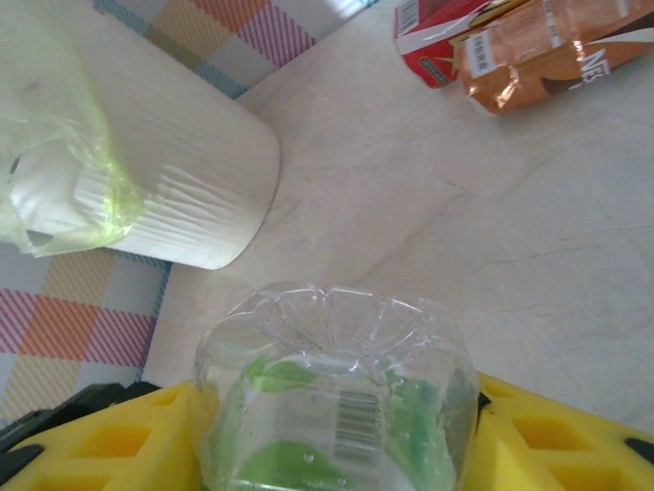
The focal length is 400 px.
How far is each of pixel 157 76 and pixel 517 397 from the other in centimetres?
43.1

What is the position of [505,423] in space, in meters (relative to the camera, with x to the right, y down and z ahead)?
(0.031, 0.030, 0.067)

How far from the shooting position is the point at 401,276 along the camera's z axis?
0.32 meters

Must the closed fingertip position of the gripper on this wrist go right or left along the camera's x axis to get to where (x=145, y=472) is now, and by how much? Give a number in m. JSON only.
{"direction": "left", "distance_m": 0.028}

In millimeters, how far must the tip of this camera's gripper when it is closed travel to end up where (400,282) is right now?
228

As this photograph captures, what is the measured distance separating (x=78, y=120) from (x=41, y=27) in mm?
77

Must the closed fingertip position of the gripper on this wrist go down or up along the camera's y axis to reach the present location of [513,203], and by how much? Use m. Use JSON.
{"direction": "up", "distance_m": 0.064}

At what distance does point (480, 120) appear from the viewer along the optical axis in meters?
0.30

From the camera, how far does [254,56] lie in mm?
591

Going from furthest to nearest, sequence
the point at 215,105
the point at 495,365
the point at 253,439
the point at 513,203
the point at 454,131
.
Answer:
the point at 215,105, the point at 454,131, the point at 513,203, the point at 495,365, the point at 253,439

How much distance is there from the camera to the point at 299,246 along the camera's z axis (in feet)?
1.39

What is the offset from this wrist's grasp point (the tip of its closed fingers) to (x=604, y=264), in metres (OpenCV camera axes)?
(0.152, -0.026, 0.123)

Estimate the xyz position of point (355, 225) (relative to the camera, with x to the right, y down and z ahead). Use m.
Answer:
(0.030, -0.020, 0.371)

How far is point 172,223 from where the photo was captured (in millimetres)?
435

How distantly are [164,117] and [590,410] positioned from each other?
1.338ft

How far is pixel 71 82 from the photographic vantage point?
0.32 metres

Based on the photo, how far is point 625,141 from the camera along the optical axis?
0.742 feet

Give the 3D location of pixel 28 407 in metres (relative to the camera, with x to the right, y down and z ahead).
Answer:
(-0.429, 0.234, 0.580)

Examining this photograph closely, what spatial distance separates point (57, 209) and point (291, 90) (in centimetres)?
32.5

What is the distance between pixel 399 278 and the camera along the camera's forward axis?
12.41 inches

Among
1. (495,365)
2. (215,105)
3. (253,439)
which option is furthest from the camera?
(215,105)

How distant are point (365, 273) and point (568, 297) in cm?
15.7

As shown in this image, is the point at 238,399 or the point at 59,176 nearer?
the point at 238,399

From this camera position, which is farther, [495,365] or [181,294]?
[181,294]

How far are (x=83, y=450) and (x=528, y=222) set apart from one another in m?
0.26

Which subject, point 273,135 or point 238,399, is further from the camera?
point 273,135

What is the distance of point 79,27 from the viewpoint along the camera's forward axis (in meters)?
0.35
